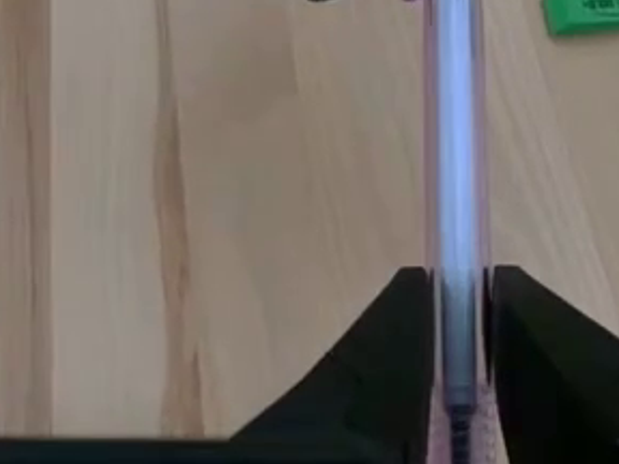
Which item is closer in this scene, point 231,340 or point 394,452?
point 394,452

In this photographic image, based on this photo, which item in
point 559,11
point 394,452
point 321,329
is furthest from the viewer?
point 559,11

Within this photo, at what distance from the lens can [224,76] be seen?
0.877 feet

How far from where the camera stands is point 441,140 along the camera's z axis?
0.350 feet

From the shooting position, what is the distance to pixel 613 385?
0.066 meters

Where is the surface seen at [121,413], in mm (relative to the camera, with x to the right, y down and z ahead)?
(-58, 57, 233)

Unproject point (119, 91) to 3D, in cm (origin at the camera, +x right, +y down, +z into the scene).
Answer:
(-7.1, -5.4, 27.0)

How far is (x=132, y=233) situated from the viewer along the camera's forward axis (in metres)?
0.251

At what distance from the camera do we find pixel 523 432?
84 mm

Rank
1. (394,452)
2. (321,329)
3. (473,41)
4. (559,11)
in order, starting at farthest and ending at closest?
(559,11), (321,329), (473,41), (394,452)

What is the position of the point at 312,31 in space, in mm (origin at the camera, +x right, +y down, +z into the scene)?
(2, -79, 270)

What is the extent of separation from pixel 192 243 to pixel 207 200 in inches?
0.64

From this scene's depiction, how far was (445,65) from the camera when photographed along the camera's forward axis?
0.108 meters

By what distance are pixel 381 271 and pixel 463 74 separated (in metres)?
0.136

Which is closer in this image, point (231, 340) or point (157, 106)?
point (231, 340)

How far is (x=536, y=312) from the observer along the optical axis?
0.086 m

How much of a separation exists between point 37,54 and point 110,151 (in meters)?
0.054

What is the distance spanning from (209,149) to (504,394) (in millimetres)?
185

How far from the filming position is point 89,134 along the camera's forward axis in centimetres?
26.5

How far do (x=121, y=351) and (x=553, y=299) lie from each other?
177mm

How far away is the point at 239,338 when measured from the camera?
9.28 inches

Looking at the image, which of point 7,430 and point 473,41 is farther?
point 7,430

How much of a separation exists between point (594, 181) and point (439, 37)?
0.502ft
